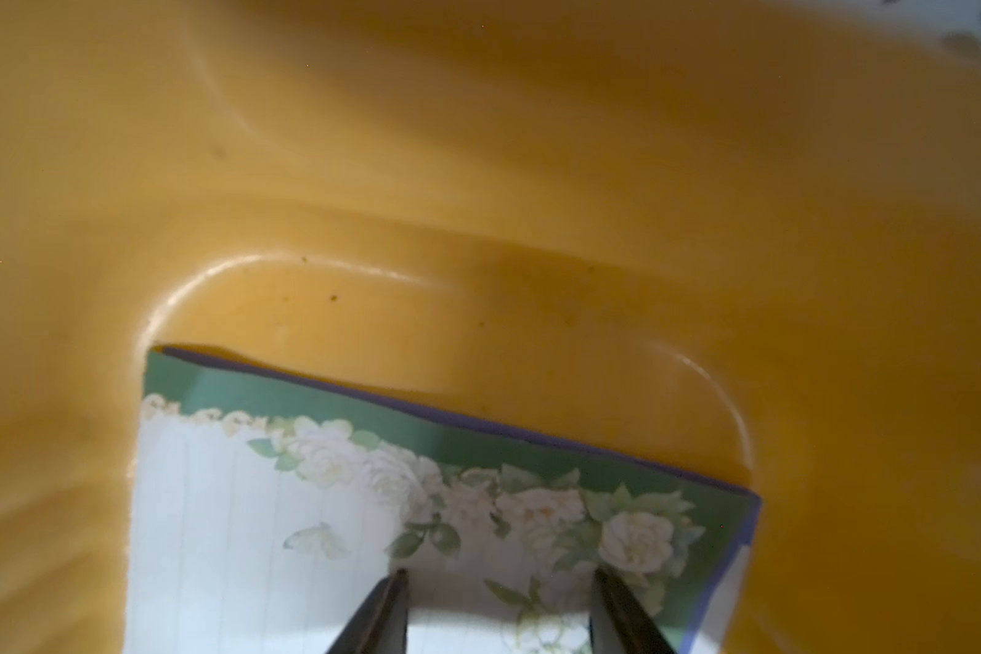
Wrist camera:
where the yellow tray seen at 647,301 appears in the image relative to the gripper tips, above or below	above
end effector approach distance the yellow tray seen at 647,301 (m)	0.015
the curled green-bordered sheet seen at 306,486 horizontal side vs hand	left
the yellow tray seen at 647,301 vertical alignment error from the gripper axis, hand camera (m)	up by 0.062
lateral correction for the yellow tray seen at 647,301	right
